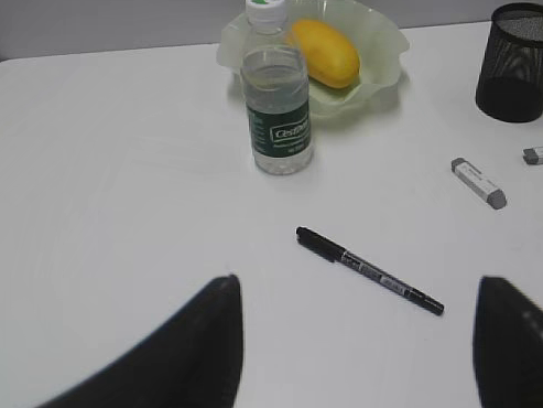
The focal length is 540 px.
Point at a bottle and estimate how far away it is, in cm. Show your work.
Pixel: (274, 73)
Edges: (242, 86), (308, 77)
Apparent span = √((308 − 242)² + (86 − 77)²) = 67 px
True span ≈ 5.7 cm
Distance from the camera = focal length × true span / apparent span = 540 × 5.7 / 67 = 45.9 cm
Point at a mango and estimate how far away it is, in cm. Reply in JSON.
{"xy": [328, 51], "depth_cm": 60.1}
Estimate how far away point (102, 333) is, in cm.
40.5
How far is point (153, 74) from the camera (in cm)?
65.0
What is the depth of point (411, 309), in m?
0.424
